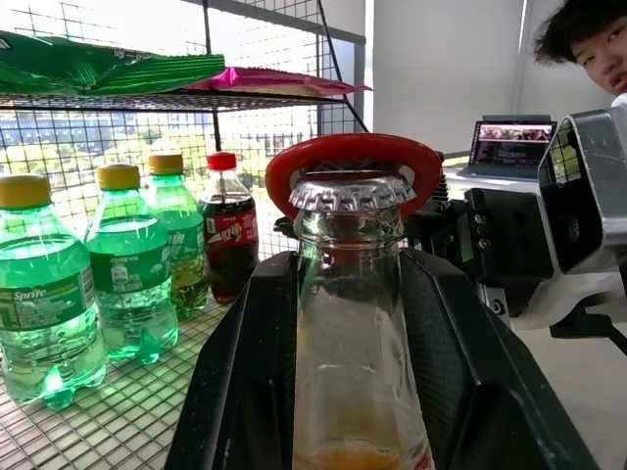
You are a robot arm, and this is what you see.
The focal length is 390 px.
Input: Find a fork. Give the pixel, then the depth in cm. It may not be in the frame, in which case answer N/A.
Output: N/A
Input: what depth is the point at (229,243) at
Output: 39 cm
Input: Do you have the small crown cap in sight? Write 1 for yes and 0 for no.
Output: 1
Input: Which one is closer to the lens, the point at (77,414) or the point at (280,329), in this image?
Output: the point at (280,329)
